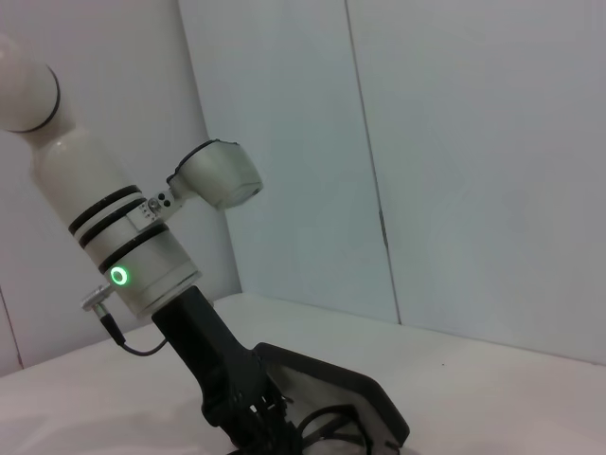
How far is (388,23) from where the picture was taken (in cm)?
64.5

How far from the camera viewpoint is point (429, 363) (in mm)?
631

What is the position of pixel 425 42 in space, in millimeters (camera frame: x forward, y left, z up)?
(611, -122, 198)

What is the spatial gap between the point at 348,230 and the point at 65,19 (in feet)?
1.91

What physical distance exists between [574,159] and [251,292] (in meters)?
0.67

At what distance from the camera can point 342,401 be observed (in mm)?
459

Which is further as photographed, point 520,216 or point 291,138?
point 291,138

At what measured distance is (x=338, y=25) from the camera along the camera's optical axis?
0.71 metres

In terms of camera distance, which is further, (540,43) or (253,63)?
(253,63)

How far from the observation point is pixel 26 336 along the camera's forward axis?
0.90 meters

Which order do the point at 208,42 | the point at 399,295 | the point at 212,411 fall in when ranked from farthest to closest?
the point at 208,42
the point at 399,295
the point at 212,411

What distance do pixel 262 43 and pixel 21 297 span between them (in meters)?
0.54

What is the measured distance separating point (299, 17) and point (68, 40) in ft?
1.36

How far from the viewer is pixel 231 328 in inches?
34.77

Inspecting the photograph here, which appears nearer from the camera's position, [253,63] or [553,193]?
[553,193]

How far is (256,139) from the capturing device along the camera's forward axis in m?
0.93

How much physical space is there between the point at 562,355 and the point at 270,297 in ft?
1.77

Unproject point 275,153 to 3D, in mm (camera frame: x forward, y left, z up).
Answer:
(889, 54, 119)

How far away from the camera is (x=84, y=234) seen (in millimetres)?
416

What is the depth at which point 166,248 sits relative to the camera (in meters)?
0.42

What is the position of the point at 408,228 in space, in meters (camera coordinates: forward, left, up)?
(0.700, -0.121, 0.001)

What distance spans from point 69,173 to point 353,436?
0.30 m

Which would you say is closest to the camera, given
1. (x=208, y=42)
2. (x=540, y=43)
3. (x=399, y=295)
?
(x=540, y=43)
